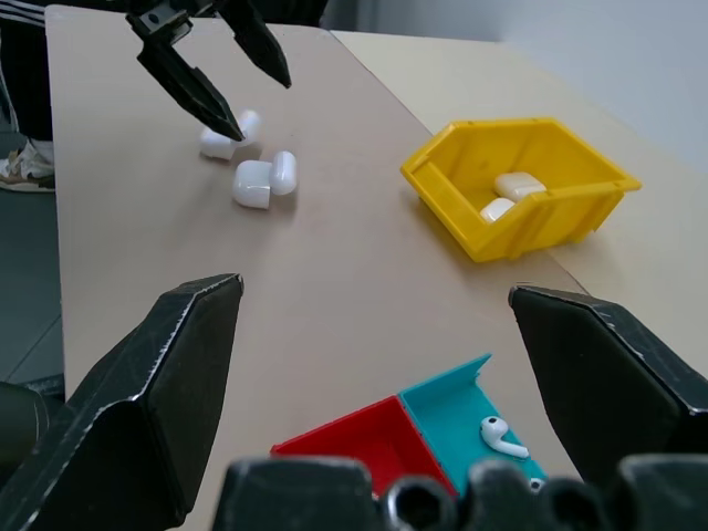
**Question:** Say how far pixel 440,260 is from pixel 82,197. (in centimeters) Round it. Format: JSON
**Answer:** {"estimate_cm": 28}

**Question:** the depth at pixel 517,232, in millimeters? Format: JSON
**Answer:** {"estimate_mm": 340}

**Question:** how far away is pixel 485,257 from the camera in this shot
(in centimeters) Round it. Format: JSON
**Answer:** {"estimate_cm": 34}

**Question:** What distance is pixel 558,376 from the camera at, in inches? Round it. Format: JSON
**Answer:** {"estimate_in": 3}

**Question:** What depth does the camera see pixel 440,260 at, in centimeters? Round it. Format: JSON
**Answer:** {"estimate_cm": 35}

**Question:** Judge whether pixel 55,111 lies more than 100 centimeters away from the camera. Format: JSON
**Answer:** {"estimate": false}

